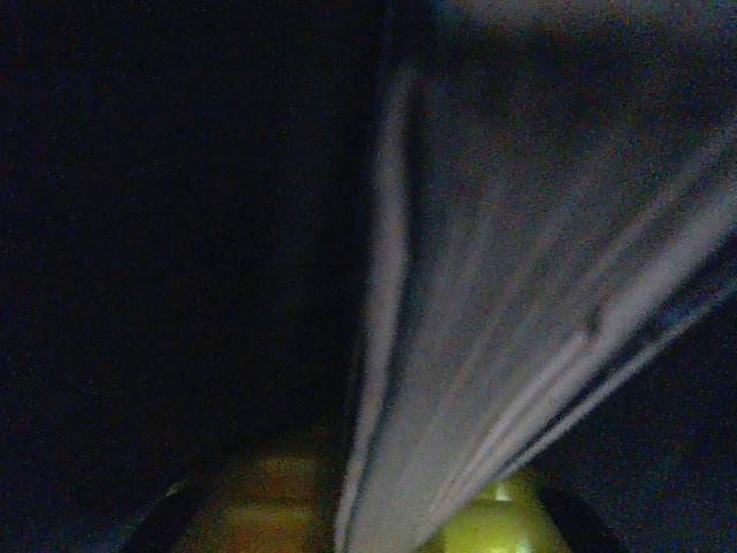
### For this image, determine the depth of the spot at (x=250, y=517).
5.9 cm

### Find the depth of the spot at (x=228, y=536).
5.7 cm

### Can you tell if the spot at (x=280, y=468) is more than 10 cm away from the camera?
no

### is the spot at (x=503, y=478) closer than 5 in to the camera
yes

